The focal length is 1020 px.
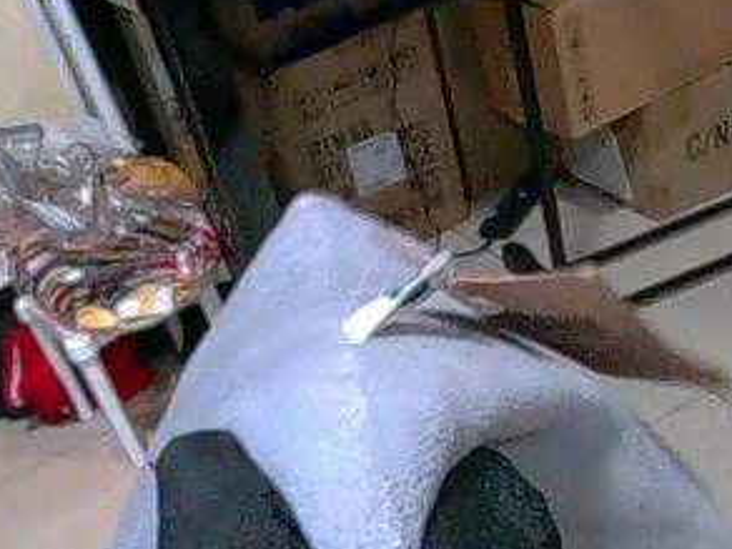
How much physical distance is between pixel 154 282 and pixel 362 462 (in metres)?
1.291

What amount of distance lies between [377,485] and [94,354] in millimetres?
1328

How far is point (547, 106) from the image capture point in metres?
1.544

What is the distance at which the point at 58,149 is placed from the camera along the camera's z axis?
1.503 m

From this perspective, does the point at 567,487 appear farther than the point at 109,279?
No

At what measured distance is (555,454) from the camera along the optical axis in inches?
3.91

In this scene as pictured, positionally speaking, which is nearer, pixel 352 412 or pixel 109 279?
pixel 352 412

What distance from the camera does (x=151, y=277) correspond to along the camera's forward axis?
1335 millimetres

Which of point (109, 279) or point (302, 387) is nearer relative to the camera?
point (302, 387)

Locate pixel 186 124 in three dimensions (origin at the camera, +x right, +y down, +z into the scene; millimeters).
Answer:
(-226, -186, 1289)

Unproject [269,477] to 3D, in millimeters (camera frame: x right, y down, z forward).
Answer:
(-8, 16, 79)

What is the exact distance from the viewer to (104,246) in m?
1.309

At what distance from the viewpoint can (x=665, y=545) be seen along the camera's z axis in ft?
0.393

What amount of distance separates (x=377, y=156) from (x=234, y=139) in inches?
16.01

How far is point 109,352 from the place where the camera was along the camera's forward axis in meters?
1.559

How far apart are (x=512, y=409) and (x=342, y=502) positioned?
0.028m

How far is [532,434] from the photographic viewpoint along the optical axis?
0.097 metres

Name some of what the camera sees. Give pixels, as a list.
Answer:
- small white tag [389, 299]
